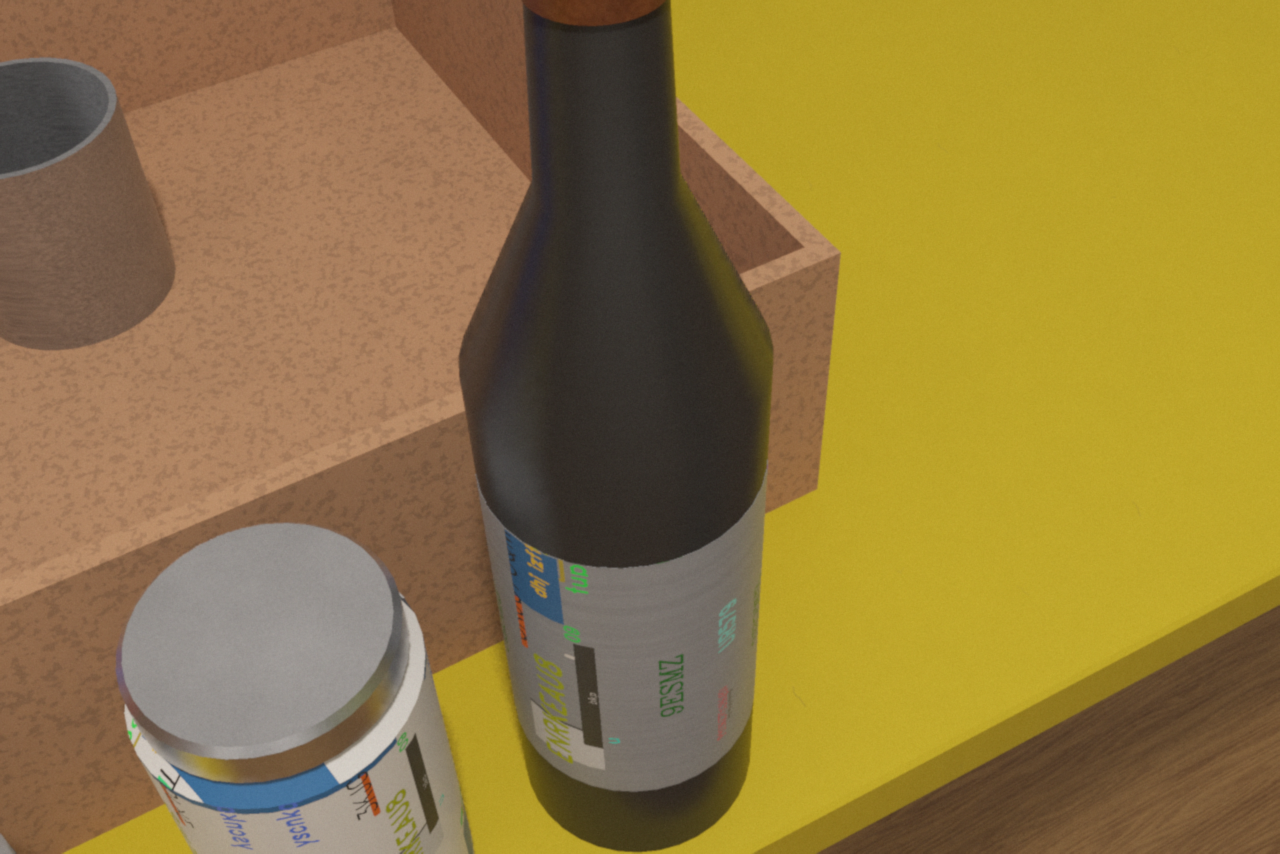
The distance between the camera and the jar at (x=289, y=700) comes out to 33.4 cm.
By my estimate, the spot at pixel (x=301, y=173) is 69.5 cm from the camera.
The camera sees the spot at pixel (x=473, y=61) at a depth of 69.0 cm.
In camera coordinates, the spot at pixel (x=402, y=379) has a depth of 59.7 cm.
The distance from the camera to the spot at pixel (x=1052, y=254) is 64.4 cm.
